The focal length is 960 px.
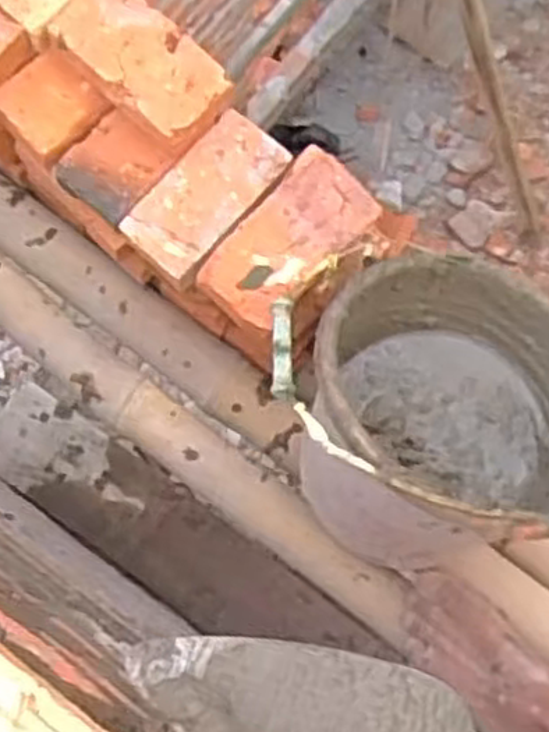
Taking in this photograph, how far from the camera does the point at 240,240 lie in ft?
2.705

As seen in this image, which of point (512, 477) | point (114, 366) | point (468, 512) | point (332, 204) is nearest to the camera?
point (468, 512)

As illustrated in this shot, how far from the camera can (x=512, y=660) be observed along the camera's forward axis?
904 mm

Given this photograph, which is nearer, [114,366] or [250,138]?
[250,138]

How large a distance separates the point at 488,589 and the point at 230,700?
0.542 meters

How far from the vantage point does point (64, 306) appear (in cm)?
103.0

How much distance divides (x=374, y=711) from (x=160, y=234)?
512mm

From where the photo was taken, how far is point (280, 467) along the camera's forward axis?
1014mm

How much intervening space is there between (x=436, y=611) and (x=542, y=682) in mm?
112

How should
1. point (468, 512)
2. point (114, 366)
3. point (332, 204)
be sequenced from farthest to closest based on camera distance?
point (114, 366), point (332, 204), point (468, 512)

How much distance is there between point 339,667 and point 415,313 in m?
0.506

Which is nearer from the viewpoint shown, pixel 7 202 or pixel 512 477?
pixel 512 477

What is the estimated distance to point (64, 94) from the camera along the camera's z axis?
0.898 meters

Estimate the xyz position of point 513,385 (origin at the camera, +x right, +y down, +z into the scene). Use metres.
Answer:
(0.236, 0.019, 0.959)

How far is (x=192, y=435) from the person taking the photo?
0.998 metres

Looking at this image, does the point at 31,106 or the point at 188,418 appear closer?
the point at 31,106

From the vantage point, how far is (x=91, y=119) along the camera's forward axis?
35.32 inches

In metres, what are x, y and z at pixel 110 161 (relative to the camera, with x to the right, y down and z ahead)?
(-0.154, -0.193, 0.890)

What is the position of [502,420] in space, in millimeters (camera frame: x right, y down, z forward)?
(223, 53, 953)

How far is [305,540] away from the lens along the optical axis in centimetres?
98.2

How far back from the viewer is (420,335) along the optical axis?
95.9 cm

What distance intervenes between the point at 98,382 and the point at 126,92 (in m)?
0.308

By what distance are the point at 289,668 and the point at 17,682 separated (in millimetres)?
137
